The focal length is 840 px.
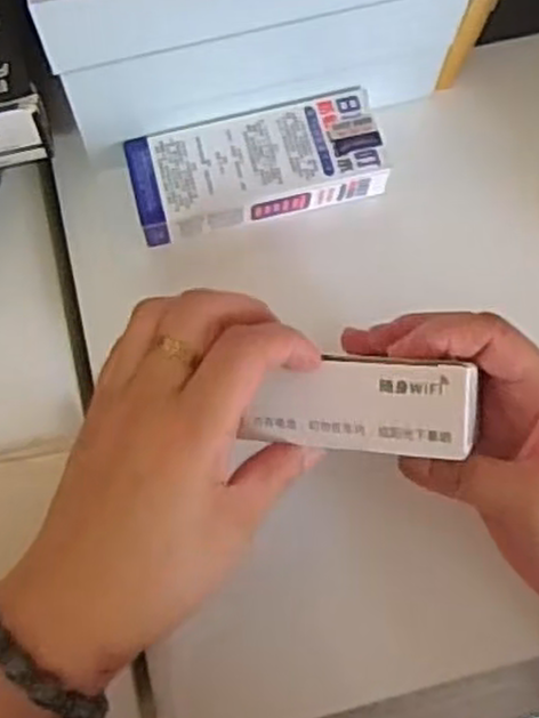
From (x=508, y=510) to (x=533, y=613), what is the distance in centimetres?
12.2

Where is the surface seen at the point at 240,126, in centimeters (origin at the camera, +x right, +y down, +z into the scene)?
(-1.6, -12.4, 43.6)

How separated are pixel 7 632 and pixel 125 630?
41mm

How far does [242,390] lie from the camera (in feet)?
0.990

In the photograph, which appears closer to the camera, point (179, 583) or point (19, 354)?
point (179, 583)

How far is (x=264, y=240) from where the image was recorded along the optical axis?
464 millimetres

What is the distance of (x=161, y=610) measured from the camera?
0.305 m

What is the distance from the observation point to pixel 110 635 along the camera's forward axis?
0.301 meters

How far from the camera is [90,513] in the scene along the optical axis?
0.304m

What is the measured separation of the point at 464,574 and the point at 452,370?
6.35 inches

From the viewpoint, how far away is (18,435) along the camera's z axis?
0.432 metres

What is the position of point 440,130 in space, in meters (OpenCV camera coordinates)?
(0.099, -0.133, 0.481)

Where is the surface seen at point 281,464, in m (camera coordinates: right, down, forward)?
(0.004, 0.040, 0.339)

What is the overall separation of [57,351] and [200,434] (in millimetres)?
179

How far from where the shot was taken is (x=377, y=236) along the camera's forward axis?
0.478 meters

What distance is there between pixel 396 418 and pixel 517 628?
166 millimetres

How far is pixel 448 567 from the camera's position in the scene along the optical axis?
0.450 meters

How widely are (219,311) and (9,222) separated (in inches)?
7.64

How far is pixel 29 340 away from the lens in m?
0.443
